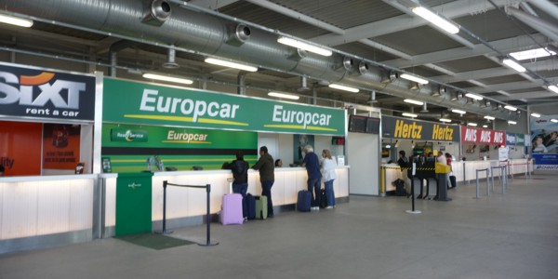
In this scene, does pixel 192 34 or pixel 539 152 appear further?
pixel 539 152

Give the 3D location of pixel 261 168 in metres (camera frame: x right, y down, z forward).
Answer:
(-0.39, 0.66, 9.32)

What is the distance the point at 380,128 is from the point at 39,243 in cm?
1045

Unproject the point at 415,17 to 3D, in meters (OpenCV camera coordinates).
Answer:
(3.13, -2.81, 9.46)

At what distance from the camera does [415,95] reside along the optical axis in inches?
566

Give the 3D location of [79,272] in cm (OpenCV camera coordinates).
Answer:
(-236, 157, 487)

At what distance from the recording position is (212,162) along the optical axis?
1396 centimetres

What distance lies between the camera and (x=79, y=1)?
573 centimetres

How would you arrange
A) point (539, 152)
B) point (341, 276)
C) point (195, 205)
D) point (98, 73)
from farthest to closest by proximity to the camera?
point (539, 152)
point (195, 205)
point (98, 73)
point (341, 276)

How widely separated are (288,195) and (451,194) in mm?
6746

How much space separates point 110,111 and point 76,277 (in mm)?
3369

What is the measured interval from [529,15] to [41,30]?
36.6ft

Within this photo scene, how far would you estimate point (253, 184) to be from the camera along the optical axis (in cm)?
959

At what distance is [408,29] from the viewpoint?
1111 centimetres

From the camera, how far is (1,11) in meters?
5.33

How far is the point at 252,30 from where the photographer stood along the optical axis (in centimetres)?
845

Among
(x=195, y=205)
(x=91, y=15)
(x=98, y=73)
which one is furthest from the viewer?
(x=195, y=205)

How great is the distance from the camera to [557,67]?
14688 millimetres

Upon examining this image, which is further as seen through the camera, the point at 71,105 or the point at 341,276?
the point at 71,105

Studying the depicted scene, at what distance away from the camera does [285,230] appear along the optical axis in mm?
7641

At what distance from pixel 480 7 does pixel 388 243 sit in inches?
215

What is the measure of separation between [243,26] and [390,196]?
27.3ft
